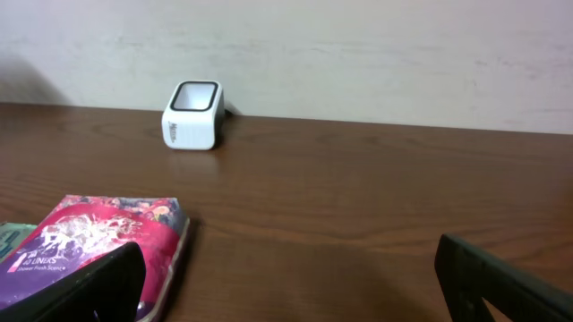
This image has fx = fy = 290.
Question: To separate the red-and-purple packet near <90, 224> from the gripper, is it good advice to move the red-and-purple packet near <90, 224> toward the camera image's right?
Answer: no

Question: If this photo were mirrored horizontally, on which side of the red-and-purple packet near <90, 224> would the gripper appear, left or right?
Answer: left

